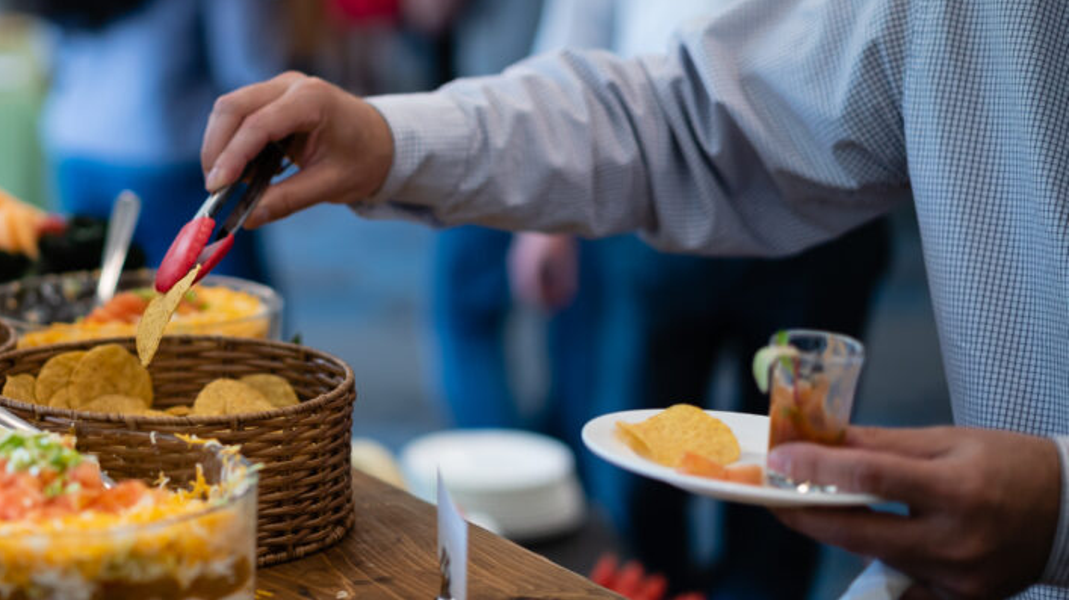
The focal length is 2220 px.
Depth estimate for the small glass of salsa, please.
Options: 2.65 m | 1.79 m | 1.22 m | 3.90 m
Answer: 1.22 m
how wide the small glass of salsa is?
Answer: 0.05 m
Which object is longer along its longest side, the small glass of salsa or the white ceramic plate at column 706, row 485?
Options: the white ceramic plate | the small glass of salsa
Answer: the white ceramic plate
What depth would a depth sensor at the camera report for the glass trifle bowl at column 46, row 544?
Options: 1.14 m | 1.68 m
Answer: 1.14 m
